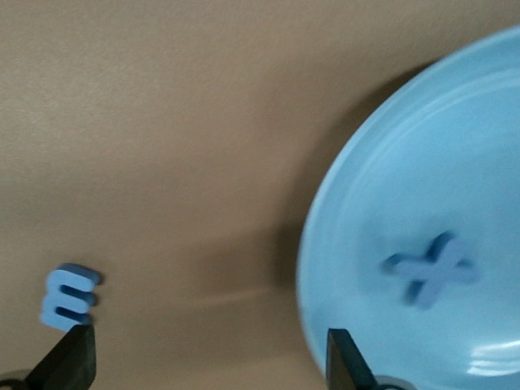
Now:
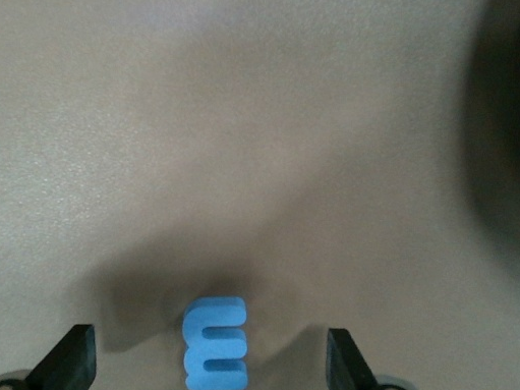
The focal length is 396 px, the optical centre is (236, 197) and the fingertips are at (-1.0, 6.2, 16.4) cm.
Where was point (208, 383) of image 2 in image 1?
[53, 322]
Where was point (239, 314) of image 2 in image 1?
[88, 284]
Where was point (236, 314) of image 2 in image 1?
[85, 283]
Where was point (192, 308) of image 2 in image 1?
[59, 268]
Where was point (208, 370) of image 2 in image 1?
[57, 313]
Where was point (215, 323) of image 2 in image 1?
[69, 284]
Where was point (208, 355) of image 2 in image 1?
[59, 304]
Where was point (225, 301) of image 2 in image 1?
[81, 272]
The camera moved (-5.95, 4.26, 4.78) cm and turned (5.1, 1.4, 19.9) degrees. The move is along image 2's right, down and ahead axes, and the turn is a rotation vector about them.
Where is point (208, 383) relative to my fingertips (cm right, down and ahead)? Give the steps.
Same point in image 1: (53, 322)
Lens distortion: small
Without the rotation = (53, 322) rotated by (-5.1, -1.4, -19.9) degrees = (96, 423)
Disparity in x = 96 - 208 = -112 px
Pixels from centre = 96 - 236 = -140 px
Depth = (focal length * move right - pixels from centre * move ahead) / disparity = (396 * (-5.95) - (-140) * 4.78) / (-112) = (-2356.2 - (-669.2)) / (-112) = -1687 / (-112) = 15.1 cm
Right of the camera = (x - centre x) * depth / focal length = (208 - 236) * 15.1 / 396 = -1.1 cm
Down from the camera = (y - centre y) * depth / focal length = (383 - 197) * 15.1 / 396 = 7.1 cm
Offset = (right, down, depth) - fingertips = (-1.1, 7.1, 15.1) - (-1.0, 6.2, 16.4) = (-0.1, 0.9, -1.3) cm
Would the fingertips close on that exact spot? yes
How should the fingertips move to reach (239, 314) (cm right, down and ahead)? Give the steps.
Same point in image 1: (88, 284)
Lens distortion: small
Without the rotation = (88, 284) rotated by (-5.1, -1.4, -19.9) degrees = (119, 371)
Disparity in x = 119 - 239 = -120 px
Pixels from centre = 119 - 236 = -117 px
Depth = (focal length * move right - pixels from centre * move ahead) / disparity = (396 * (-5.95) - (-117) * 4.78) / (-120) = (-2356.2 - (-559.26)) / (-120) = -1796.94 / (-120) = 15.0 cm
Right of the camera = (x - centre x) * depth / focal length = (239 - 236) * 15.0 / 396 = 0.1 cm
Down from the camera = (y - centre y) * depth / focal length = (314 - 197) * 15.0 / 396 = 4.4 cm
Offset = (right, down, depth) - fingertips = (0.1, 4.4, 15.0) - (-1.0, 6.2, 16.4) = (1.1, -1.8, -1.4) cm
Would the fingertips close on that exact spot? no
